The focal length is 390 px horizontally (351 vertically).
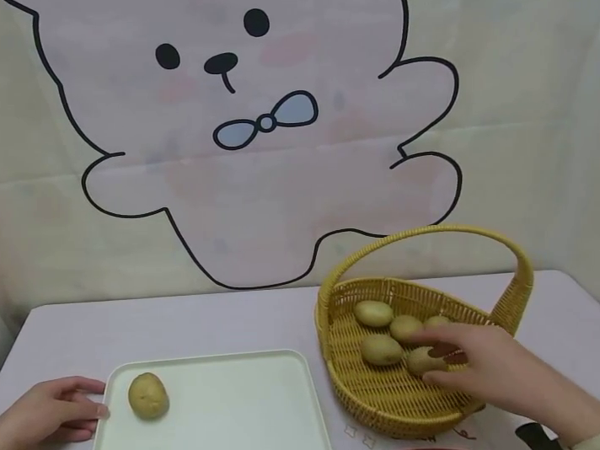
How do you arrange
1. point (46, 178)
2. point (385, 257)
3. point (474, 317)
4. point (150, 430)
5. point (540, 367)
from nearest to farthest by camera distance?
point (540, 367), point (150, 430), point (46, 178), point (474, 317), point (385, 257)

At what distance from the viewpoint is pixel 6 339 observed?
0.639 m

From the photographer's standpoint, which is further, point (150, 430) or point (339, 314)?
point (339, 314)

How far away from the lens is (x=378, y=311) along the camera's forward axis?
2.198 ft

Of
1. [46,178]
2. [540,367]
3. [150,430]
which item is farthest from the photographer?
[46,178]

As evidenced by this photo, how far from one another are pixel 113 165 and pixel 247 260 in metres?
0.301

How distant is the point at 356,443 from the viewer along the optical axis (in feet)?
1.738

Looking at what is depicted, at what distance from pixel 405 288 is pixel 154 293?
0.452m

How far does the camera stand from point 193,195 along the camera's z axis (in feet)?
2.069

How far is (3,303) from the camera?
0.657 metres

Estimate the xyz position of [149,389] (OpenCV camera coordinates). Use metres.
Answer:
(-0.209, 0.255, 0.520)

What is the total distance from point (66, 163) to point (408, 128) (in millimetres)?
537

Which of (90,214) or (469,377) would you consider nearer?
(469,377)

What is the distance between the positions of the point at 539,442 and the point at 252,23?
0.618 metres

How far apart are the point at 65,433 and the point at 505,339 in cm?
55.4

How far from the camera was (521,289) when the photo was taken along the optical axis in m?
0.537

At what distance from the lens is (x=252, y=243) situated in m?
0.702

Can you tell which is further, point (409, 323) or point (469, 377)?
point (409, 323)

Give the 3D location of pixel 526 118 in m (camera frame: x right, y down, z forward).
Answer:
(0.328, -0.176, 0.655)

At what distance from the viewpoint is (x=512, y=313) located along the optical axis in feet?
1.876

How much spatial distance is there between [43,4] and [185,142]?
26.2cm

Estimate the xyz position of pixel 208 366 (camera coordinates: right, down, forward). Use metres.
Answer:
(-0.142, 0.241, 0.590)

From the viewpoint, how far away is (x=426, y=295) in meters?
0.672
